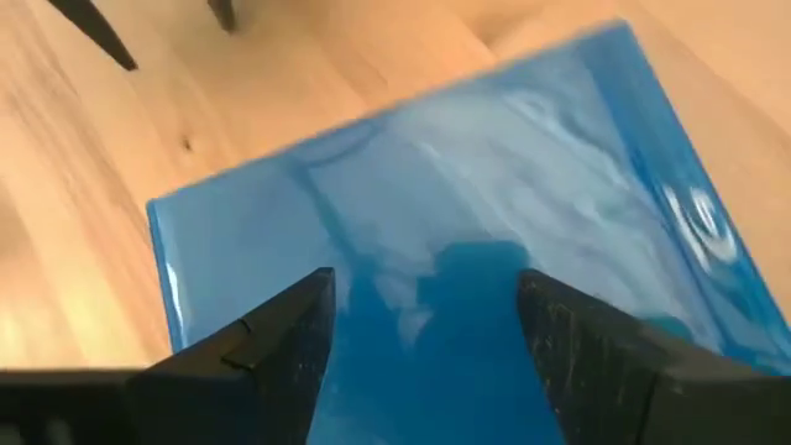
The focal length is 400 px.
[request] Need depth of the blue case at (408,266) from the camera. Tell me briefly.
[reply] The distance between the lens and the blue case at (408,266) is 13.6cm.
